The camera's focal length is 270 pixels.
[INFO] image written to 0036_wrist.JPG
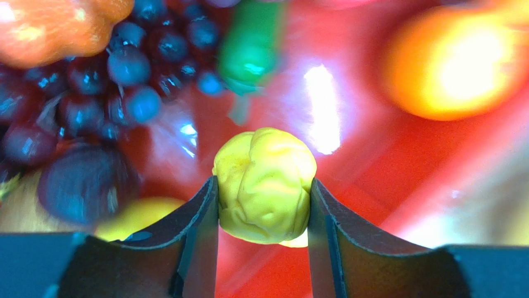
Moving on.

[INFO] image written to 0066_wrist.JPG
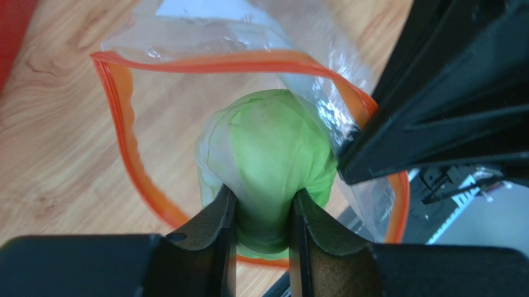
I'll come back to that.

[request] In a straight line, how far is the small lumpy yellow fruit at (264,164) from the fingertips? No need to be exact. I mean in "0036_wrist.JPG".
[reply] That's about 0.03 m.
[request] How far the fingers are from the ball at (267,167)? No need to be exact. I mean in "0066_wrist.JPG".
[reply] About 0.04 m straight-line.
